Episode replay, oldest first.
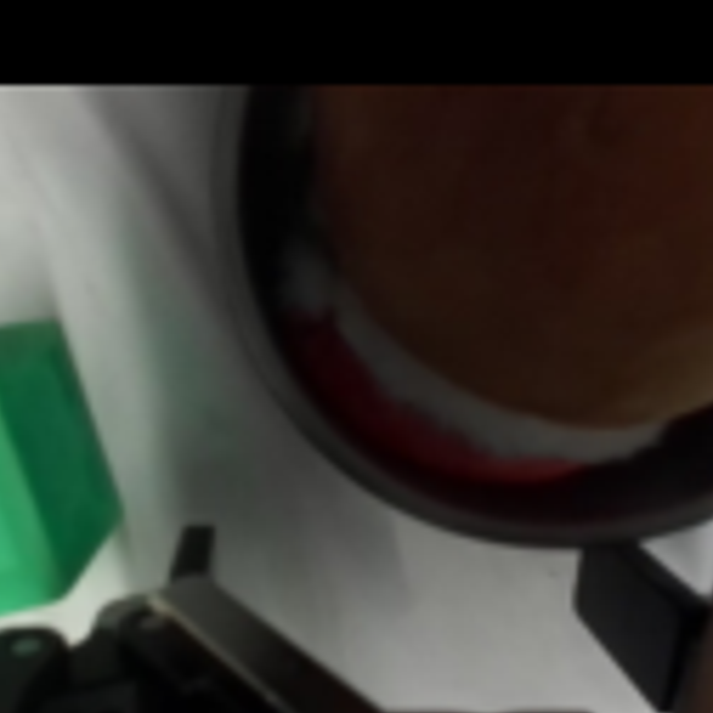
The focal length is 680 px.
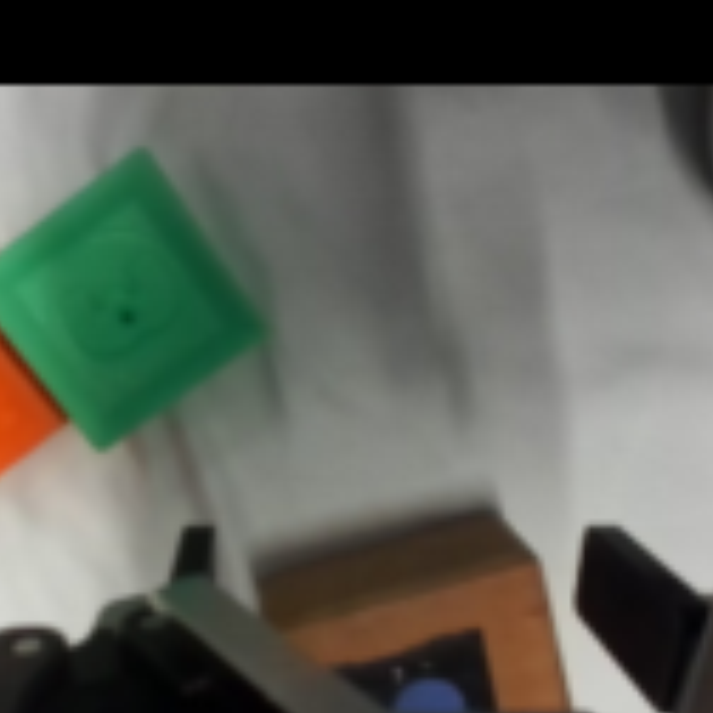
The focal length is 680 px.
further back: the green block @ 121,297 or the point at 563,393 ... point at 563,393
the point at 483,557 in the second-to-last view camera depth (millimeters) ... 185
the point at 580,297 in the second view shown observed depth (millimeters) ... 234
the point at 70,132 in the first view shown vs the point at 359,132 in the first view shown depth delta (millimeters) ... 51
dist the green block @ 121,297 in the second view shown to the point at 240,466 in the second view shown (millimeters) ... 86
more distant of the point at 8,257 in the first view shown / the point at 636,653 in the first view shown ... point at 8,257 in the first view shown
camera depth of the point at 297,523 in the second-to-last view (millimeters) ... 180
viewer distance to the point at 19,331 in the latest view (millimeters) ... 158
